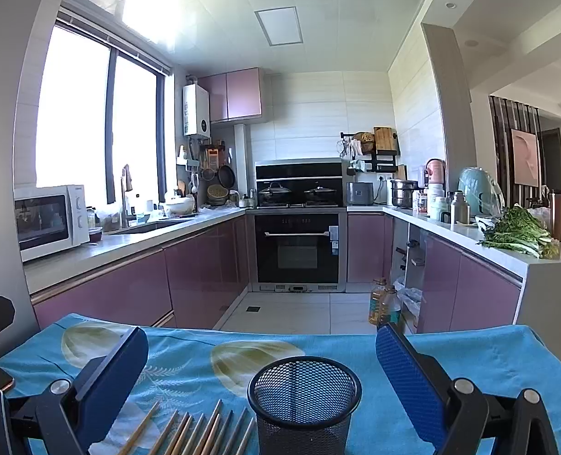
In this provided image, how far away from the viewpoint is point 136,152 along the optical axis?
6.623ft

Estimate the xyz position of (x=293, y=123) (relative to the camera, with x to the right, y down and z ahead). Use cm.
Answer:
(15.2, -112.7, 289.6)

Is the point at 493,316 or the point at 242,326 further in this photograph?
the point at 242,326

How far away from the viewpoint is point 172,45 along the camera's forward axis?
6.196 ft

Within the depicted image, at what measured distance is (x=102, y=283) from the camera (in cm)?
77.8

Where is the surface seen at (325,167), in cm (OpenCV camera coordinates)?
(45.9, -60.7, 278.7)

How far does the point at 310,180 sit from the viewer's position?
2.73 m

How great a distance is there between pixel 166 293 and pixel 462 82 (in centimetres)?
226.1

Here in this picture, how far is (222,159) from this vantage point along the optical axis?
9.696ft

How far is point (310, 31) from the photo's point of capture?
1.90 m

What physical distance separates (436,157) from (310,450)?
206.1 centimetres

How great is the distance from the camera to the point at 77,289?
0.66 metres

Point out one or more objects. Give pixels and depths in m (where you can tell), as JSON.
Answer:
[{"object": "black mesh holder", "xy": [304, 419]}, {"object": "oven", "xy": [298, 249], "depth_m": 2.514}]

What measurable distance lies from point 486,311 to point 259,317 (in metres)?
1.70

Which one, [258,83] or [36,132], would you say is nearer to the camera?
[36,132]

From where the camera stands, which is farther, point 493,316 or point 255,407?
point 493,316

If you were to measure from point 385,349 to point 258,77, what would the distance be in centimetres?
298.6

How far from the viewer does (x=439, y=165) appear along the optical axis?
159.8cm
